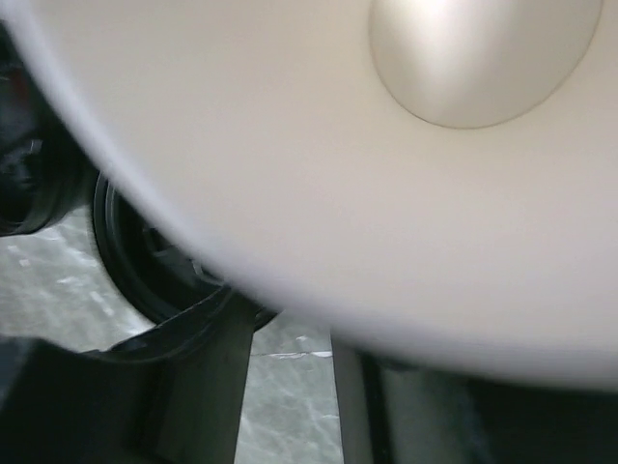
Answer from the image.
dist the surface at (413, 46) to the surface at (343, 364) = 4 inches
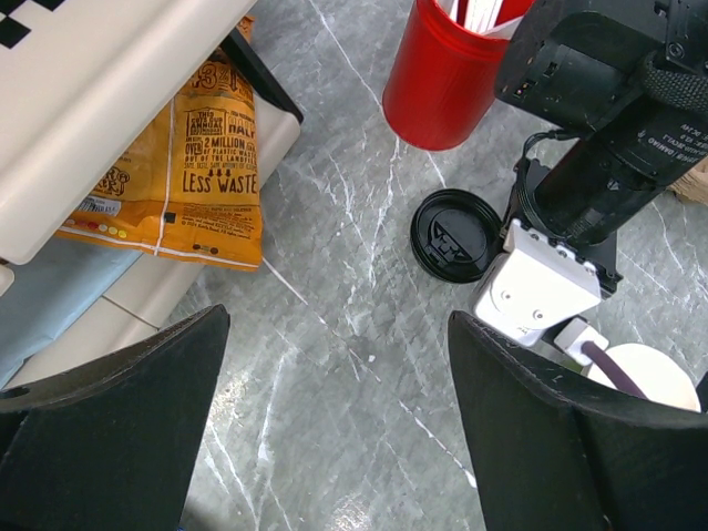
dist the surface at (254, 43) to the surface at (603, 81) = 15 inches
